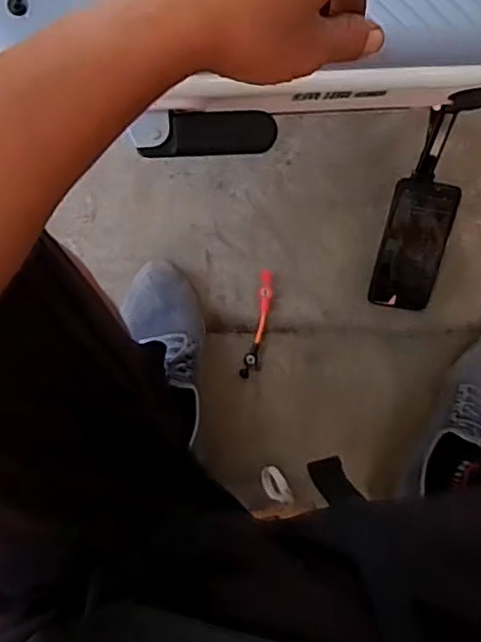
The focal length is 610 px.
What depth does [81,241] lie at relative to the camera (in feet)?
2.68

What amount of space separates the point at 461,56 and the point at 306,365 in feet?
1.35

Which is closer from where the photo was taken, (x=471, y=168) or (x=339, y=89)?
(x=339, y=89)

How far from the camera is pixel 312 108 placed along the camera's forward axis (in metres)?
0.59

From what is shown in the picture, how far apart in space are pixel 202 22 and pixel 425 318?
0.61 meters

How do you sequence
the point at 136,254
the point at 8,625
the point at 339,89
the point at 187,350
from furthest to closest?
1. the point at 136,254
2. the point at 187,350
3. the point at 339,89
4. the point at 8,625

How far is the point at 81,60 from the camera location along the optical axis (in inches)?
9.79

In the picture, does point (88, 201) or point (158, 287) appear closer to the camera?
point (158, 287)

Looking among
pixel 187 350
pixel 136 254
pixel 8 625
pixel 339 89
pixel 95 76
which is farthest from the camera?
pixel 136 254

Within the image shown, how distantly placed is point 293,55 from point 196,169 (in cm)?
52.8

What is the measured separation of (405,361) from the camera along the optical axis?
2.610 feet

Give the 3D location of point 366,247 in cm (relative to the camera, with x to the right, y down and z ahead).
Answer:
(17.0, -10.0, 81.7)

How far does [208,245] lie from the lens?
0.79m

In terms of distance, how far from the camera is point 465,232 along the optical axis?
826 mm

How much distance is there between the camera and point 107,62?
253 millimetres

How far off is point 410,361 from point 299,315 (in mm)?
156

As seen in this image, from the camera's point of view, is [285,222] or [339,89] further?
[285,222]

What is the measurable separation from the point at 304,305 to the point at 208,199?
7.57 inches

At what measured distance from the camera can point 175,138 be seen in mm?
552

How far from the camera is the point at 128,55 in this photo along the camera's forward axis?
0.26 metres

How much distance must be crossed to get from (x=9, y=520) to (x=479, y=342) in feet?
2.01

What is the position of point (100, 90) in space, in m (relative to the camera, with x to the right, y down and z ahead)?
(-0.060, -0.099, 0.258)

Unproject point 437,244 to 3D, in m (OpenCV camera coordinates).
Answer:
(0.247, -0.096, 0.761)
